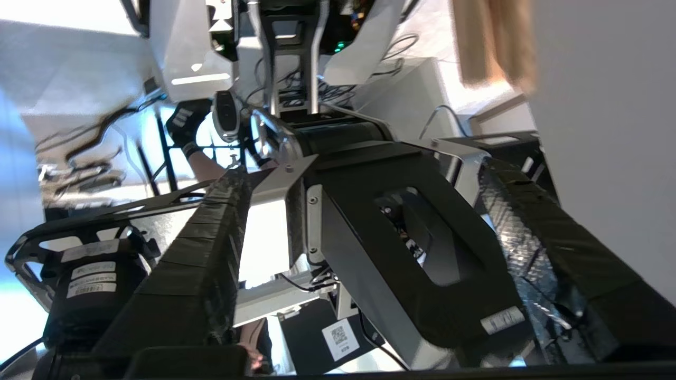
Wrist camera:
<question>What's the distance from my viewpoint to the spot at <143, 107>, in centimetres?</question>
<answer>approximately 122.4 centimetres</answer>
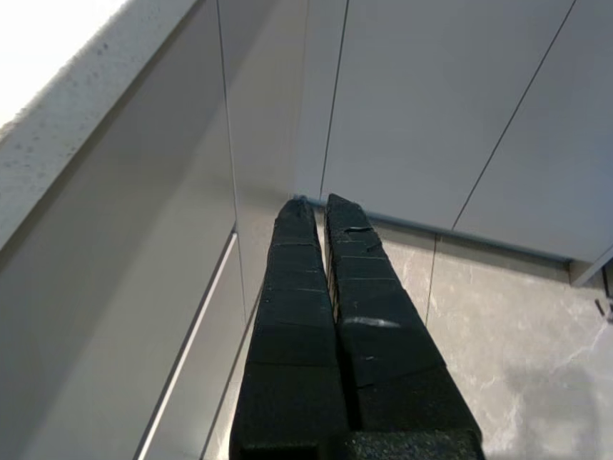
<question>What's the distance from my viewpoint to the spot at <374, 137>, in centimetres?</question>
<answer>approximately 93.1 centimetres</answer>
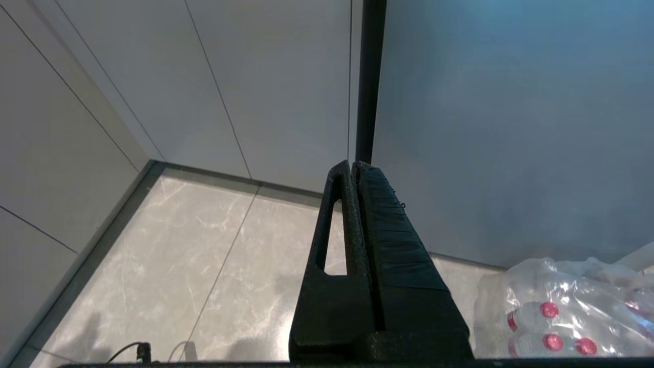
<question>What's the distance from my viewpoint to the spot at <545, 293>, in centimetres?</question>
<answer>approximately 72.9 centimetres</answer>
